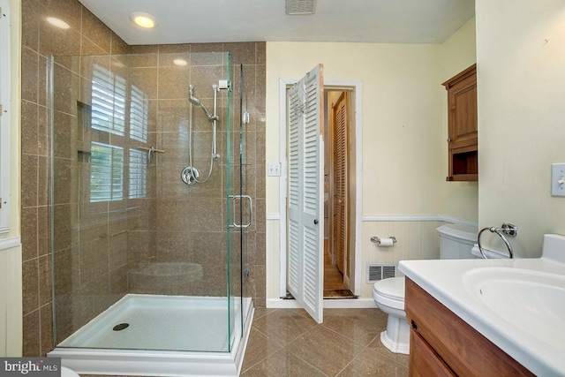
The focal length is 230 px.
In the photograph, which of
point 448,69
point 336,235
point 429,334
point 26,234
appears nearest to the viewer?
point 429,334

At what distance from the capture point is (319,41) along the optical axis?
2043 millimetres

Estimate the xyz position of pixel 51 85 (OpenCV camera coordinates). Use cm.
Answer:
(-139, -62, 139)

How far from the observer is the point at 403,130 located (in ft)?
6.76

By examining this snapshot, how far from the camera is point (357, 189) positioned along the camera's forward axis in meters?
2.07

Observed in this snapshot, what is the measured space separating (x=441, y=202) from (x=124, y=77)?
2.81 metres

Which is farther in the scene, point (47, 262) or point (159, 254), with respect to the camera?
point (159, 254)

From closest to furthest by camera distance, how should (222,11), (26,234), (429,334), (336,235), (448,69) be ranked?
(429,334), (26,234), (222,11), (448,69), (336,235)

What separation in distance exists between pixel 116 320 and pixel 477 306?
212 centimetres

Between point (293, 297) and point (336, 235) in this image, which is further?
point (336, 235)

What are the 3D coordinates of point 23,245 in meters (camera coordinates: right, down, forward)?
(-1.40, 0.31, 1.25)

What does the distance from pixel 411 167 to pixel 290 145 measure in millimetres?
1108

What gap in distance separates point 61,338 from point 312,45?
2.81 meters

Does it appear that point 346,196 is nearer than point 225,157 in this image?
No

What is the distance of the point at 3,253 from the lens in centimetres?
115

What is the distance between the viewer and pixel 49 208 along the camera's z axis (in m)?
1.41

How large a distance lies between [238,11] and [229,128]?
33.6 inches

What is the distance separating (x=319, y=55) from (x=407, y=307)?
6.67 feet

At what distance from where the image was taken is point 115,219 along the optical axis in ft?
5.91

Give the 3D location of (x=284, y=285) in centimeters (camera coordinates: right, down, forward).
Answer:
(2, 87, 206)

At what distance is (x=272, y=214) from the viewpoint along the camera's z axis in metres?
2.07

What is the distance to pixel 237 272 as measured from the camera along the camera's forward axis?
175cm

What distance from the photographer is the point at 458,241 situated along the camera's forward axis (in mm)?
1554
